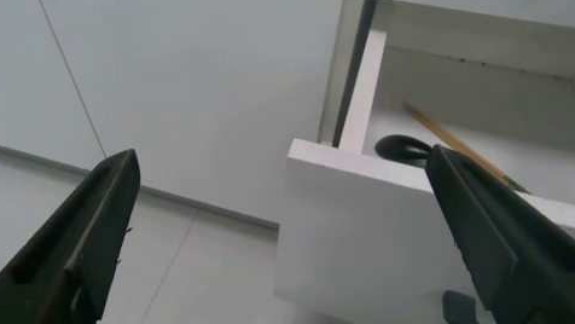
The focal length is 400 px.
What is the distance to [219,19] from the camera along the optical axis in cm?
44.0

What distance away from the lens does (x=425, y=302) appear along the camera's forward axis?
1.081 ft

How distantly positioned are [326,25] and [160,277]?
549 millimetres

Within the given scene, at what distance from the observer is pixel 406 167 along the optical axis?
248 millimetres

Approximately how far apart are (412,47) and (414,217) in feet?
1.37

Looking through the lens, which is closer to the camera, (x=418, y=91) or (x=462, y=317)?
(x=462, y=317)

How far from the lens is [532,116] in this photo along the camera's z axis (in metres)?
0.53

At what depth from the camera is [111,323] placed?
2.192ft

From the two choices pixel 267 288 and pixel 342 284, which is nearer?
pixel 342 284

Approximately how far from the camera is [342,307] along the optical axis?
0.38 m

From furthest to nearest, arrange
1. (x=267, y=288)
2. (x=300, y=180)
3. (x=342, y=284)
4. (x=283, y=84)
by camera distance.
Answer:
(x=267, y=288)
(x=283, y=84)
(x=342, y=284)
(x=300, y=180)

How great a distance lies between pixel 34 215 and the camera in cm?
77.9

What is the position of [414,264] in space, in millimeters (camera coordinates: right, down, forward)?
(93, 75, 295)

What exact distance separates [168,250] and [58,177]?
1.054 ft

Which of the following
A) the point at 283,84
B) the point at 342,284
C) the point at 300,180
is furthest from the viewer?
the point at 283,84

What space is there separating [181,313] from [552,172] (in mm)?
597

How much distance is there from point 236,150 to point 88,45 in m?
0.24

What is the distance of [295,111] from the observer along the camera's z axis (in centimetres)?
50.7

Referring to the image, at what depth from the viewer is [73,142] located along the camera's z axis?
26.49 inches

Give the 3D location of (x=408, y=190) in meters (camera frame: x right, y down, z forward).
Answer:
(0.072, 0.017, 0.242)

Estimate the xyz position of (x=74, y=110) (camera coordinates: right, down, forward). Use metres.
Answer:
(-0.342, -0.083, 0.611)

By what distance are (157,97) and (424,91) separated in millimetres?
367

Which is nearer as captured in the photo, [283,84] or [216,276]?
[283,84]
